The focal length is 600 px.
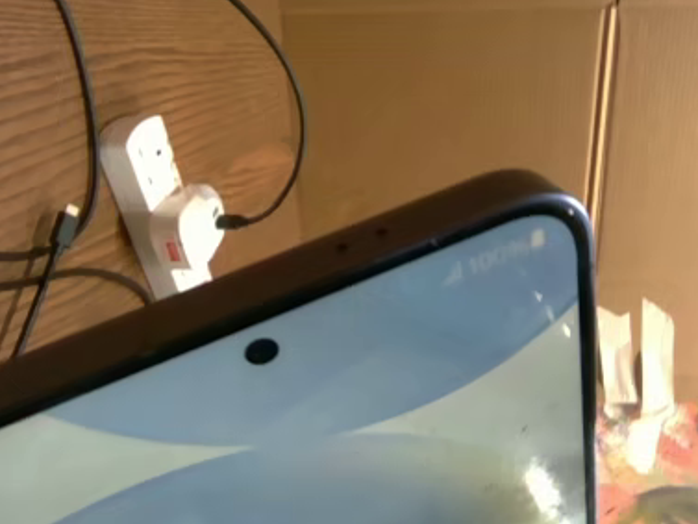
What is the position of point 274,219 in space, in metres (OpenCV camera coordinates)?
(-0.095, -0.055, 0.809)

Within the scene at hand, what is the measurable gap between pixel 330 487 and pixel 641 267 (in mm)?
904

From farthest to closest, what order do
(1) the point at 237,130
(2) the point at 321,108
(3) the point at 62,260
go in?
(2) the point at 321,108 > (1) the point at 237,130 > (3) the point at 62,260

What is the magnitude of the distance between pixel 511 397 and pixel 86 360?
51 mm

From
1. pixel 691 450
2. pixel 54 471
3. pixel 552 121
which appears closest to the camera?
pixel 54 471

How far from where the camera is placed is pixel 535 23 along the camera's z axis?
782 millimetres

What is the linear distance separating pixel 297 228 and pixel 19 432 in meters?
0.85

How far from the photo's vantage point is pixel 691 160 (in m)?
0.80

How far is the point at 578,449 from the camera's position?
8.0 cm

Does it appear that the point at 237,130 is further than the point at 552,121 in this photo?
No

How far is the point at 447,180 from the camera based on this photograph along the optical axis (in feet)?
2.88

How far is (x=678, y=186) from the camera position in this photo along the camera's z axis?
32.12 inches

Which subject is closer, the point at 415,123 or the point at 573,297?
the point at 573,297

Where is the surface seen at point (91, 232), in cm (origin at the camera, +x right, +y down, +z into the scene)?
(-17.3, -2.0, 42.8)

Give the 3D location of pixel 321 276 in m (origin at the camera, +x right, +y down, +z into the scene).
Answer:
(-0.003, 0.002, 0.066)

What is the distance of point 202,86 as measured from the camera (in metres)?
0.60

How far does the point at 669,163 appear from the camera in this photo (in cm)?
80.8

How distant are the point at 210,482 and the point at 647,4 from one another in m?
0.86

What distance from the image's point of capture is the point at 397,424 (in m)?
0.08

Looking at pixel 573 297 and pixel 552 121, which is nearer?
pixel 573 297

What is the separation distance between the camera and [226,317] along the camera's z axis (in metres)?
0.07

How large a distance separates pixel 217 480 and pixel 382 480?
0.071 ft

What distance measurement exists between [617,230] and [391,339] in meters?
0.88
